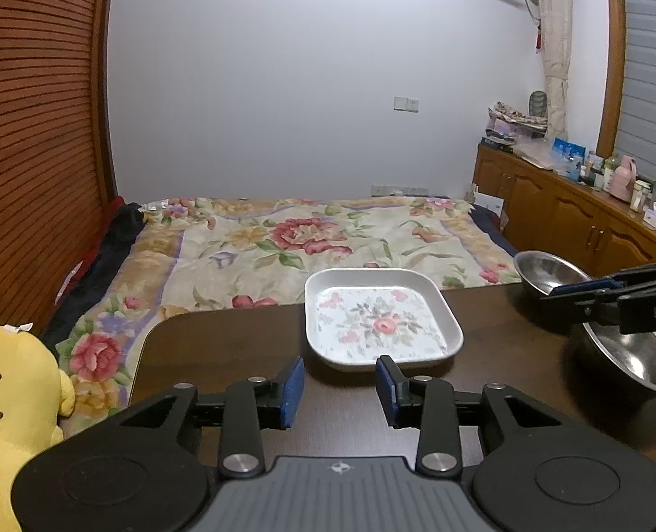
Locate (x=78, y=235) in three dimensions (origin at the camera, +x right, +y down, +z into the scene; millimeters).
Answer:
(-752, -106, 808)

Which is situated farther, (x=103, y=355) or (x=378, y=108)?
(x=378, y=108)

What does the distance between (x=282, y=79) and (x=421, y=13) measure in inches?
38.46

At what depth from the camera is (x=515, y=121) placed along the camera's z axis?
1773mm

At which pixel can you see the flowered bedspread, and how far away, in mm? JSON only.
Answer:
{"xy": [294, 240], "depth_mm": 1094}

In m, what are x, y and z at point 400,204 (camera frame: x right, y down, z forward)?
(0.307, -0.268, 1.410)

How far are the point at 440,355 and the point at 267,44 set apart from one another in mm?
1943

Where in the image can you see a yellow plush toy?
(18, 398)

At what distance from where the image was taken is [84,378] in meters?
0.482

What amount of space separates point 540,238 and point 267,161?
165.3cm

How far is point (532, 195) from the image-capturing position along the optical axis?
5.378 ft

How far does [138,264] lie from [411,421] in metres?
0.934

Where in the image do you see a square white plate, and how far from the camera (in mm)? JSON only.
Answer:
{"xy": [382, 319], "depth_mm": 347}

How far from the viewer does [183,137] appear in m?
1.782

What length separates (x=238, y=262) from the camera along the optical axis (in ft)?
3.128

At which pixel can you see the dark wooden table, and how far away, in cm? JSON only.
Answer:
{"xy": [231, 348], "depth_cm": 30.5}

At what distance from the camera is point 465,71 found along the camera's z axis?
1.830 meters

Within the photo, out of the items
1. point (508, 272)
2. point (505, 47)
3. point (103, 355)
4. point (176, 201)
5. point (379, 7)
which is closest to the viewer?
point (103, 355)

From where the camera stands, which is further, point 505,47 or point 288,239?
point 505,47

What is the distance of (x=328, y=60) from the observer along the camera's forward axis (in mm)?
1717

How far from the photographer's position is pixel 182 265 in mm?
917
